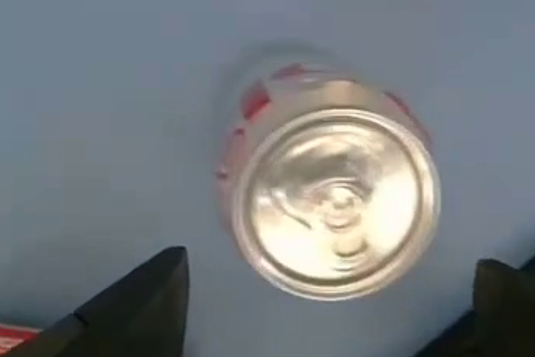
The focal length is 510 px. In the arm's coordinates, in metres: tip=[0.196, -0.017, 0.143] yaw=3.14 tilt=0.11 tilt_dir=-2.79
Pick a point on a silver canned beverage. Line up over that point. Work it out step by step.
Silver canned beverage: at (326, 171)
Where the gripper would land: (322, 246)
Error right in the image ≈ 0.000 m
Error up in the image ≈ 0.019 m
Image right, in the arm's axes = (cos(yaw), sin(yaw)) = (cos(3.14), sin(3.14)) = (-1.000, 0.002)
Image up, in the arm's axes = (-sin(yaw), cos(yaw)) = (-0.002, -1.000)
Move = error right × image right + error up × image up = 0.000 × (-1.000, 0.002) + 0.019 × (-0.002, -1.000) = (0.000, -0.019) m
Goal = tip + move = (0.196, -0.017) + (0.000, -0.019) = (0.196, -0.036) m
Distance to move = √(0.000² + (-0.019)²) = 0.019 m
Lined up before moving (within 0.02 m)? 0.019 < 0.02, so yes
